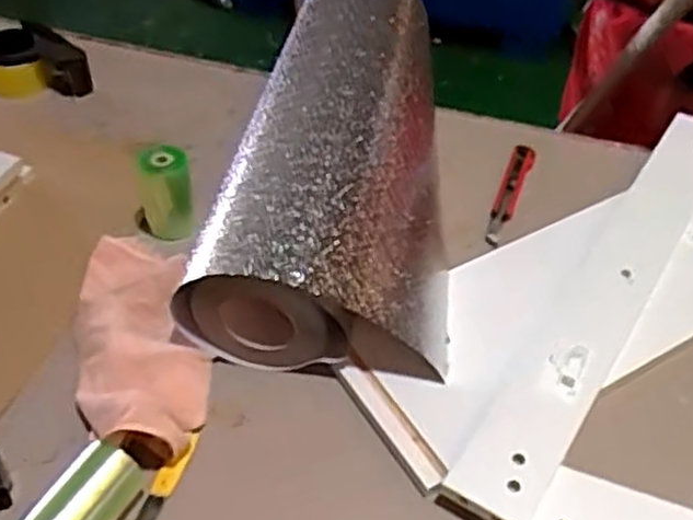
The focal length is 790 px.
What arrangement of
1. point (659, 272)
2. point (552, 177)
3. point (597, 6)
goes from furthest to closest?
point (597, 6) → point (552, 177) → point (659, 272)

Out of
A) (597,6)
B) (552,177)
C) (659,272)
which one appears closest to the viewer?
(659,272)

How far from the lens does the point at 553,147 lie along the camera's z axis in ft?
3.292

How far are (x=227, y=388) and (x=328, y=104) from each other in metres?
0.323

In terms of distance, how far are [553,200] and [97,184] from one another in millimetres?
551

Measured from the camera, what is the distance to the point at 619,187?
0.938 m

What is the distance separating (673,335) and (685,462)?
147mm

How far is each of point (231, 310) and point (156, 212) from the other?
252mm

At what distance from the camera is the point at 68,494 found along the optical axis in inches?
25.29

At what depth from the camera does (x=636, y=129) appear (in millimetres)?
1139

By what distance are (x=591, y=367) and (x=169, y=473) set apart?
400mm

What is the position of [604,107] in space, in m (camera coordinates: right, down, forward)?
(0.389, -0.228, 1.191)

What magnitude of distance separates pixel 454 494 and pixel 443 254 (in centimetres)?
28.0

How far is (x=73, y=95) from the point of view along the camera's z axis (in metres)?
1.050

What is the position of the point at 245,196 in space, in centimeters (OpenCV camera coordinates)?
(-9.5, -6.0, 76.2)

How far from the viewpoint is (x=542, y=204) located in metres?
0.935

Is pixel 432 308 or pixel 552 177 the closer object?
pixel 432 308

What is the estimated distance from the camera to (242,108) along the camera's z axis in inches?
41.43

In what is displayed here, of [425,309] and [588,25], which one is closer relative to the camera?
[425,309]

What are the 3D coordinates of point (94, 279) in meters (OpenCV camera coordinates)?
(-0.257, 0.021, 0.821)

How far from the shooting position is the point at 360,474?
2.270 ft

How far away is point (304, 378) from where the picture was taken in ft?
2.500
